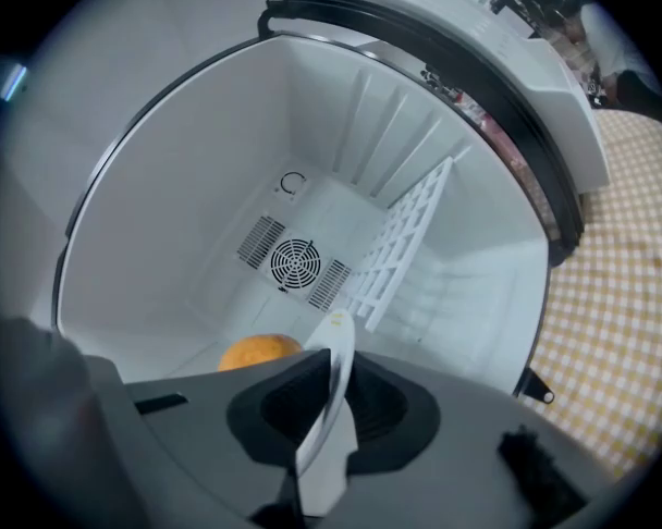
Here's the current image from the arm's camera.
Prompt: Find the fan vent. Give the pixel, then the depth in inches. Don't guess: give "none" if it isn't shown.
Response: [294, 261], 10 inches

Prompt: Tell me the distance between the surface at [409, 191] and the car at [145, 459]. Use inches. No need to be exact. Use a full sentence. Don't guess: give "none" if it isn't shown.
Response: none

